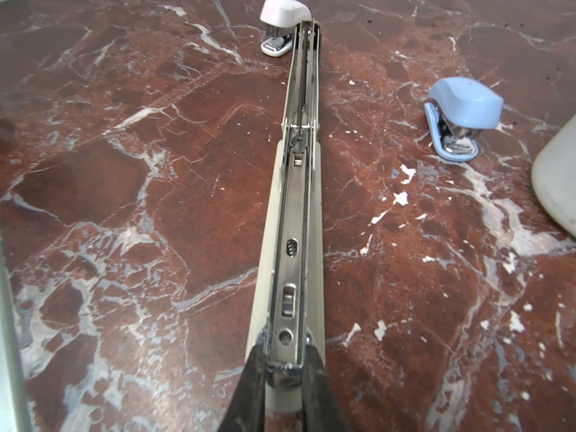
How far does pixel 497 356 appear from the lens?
118mm

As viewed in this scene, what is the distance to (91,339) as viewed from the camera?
4.78 inches

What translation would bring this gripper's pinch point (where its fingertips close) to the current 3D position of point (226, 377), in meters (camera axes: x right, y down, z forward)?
(-0.025, 0.020, 0.019)

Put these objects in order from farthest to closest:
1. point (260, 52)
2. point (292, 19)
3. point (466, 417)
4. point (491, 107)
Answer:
point (260, 52), point (292, 19), point (491, 107), point (466, 417)

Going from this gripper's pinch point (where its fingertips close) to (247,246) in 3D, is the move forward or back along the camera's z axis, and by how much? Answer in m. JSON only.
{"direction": "forward", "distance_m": 0.053}

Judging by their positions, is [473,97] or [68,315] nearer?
[68,315]

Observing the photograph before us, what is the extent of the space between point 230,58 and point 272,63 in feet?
0.156

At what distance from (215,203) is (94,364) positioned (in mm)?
101

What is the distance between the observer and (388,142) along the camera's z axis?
0.192 m

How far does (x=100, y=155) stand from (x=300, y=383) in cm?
21.3

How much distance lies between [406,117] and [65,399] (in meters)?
0.274

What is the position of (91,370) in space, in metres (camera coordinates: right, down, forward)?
(-0.095, 0.070, 0.114)

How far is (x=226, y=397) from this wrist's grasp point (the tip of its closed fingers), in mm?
39

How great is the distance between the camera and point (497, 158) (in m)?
0.182

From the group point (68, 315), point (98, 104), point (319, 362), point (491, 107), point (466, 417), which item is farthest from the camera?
point (98, 104)

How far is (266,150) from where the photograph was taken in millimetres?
189

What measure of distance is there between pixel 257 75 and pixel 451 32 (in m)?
0.225

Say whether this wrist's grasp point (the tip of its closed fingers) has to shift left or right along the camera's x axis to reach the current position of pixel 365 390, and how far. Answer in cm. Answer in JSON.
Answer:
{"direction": "right", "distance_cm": 3.9}

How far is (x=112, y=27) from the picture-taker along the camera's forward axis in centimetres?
30.4

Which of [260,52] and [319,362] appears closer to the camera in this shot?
[319,362]

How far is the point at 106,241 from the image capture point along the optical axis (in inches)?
5.90

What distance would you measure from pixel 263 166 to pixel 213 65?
0.147 m

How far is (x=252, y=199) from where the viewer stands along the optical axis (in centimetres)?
16.5

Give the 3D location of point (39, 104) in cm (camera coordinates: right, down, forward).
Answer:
(-23.7, -10.0, 22.4)

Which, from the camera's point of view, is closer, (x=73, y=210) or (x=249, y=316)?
(x=249, y=316)

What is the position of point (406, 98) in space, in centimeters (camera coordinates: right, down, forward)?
(10.5, -9.8, 22.0)

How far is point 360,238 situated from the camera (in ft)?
0.491
